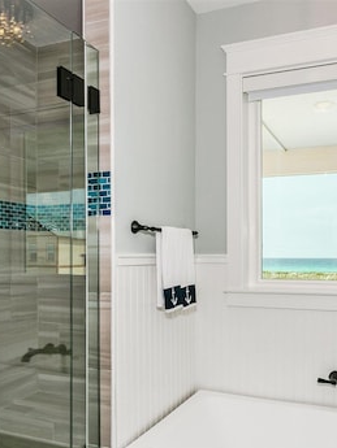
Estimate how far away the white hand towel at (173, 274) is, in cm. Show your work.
Opposite edges: (172, 226), (175, 311)
Physical span ~ 39.9 cm
Apparent span = sqrt((175 - 172)**2 + (311 - 226)**2) = 85 px
Focal length ~ 430 px
Depth = focal length * physical span / apparent span = 430 * 39.9 / 85 = 201.8 cm
